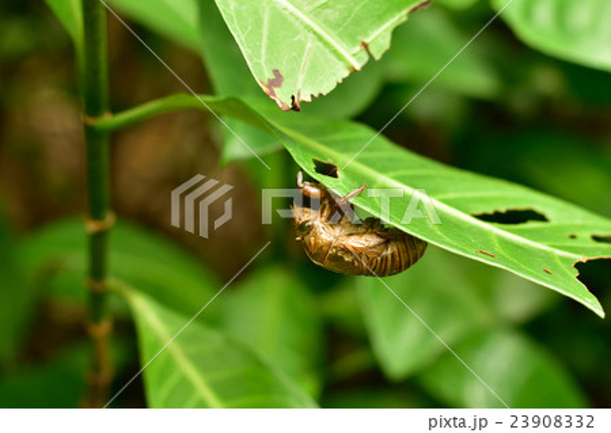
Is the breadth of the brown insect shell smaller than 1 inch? Yes
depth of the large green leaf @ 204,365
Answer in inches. Around 9.6 inches
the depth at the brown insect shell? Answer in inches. Around 8.7 inches
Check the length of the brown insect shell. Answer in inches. Around 1.1 inches
